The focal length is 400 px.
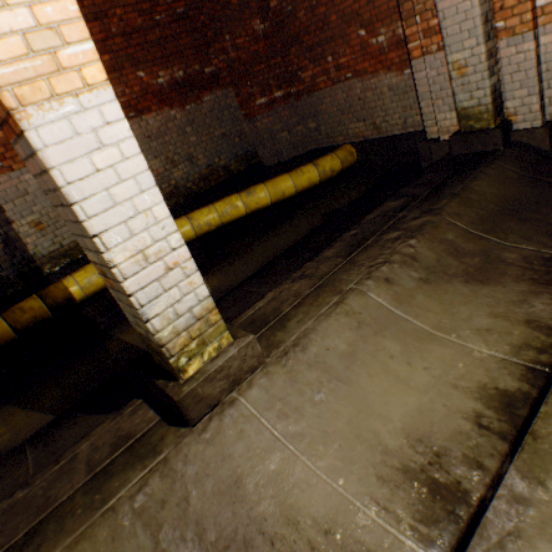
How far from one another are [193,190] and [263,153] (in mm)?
1722

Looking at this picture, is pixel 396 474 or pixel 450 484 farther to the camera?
pixel 396 474

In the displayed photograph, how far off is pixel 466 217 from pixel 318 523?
2.91 meters

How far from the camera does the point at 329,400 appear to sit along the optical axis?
250 centimetres

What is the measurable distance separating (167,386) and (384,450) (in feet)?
4.34

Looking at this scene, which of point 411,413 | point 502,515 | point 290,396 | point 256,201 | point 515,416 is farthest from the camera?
point 256,201

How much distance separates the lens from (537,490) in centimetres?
191

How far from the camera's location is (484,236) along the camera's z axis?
3490 millimetres

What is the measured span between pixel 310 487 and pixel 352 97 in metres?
6.49

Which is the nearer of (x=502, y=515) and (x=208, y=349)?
(x=502, y=515)

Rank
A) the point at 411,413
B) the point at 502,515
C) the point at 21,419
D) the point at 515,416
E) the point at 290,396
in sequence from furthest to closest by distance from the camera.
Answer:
the point at 21,419 > the point at 290,396 > the point at 411,413 > the point at 515,416 > the point at 502,515

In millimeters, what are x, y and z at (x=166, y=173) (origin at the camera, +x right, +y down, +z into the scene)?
(-2019, -1896, 7363)

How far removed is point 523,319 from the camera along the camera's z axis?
266cm

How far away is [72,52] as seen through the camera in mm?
1856

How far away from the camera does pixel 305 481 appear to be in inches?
85.4

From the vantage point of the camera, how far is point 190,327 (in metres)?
2.46

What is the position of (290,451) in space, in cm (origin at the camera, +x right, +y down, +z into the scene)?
(9, 99, 229)

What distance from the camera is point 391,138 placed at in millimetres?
6678

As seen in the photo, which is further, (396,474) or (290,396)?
(290,396)

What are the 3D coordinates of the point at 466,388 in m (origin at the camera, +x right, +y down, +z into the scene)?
(1.13, 0.66, 2.37)

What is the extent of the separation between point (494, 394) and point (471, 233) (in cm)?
172

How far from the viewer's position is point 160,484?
220cm

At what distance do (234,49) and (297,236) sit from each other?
4106mm
